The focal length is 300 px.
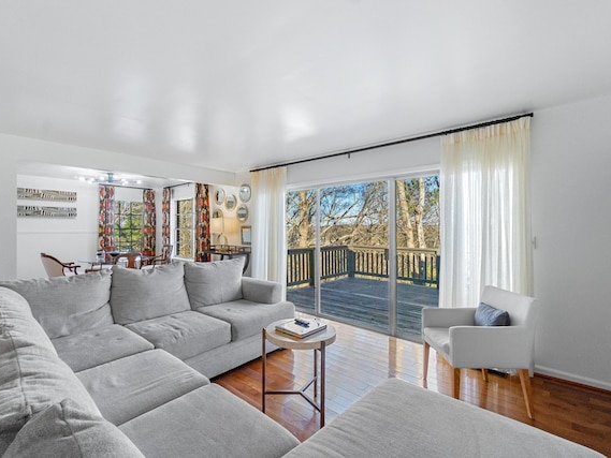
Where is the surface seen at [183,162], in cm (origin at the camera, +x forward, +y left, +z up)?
(475, 196, 106)

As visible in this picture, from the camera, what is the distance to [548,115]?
9.00 ft

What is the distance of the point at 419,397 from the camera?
4.57 ft

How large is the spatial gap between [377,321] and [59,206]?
257 inches

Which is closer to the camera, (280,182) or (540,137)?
(540,137)

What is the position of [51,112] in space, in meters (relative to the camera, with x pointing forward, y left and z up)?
(2.62, 2.28, 1.05)

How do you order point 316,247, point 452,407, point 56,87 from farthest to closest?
point 316,247
point 56,87
point 452,407

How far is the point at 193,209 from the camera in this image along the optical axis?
6.42 m

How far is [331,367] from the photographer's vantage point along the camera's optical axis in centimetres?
279

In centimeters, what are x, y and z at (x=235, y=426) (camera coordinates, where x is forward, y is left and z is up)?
(124, 29, -81)

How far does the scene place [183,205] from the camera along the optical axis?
22.7 feet

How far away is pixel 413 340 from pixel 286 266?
2100 mm

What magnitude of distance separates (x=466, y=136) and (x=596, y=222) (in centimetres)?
126

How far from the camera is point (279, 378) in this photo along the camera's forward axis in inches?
101

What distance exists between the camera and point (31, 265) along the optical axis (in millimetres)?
5591

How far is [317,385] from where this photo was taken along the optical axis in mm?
2444

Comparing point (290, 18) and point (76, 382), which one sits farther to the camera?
point (290, 18)

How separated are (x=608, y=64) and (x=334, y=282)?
141 inches

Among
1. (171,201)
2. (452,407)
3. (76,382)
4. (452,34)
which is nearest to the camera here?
(76,382)

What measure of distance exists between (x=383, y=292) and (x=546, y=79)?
282cm

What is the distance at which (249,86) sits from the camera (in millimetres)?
2230

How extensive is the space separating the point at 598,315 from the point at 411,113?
2.26 metres

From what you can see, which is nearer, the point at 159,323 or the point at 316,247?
the point at 159,323
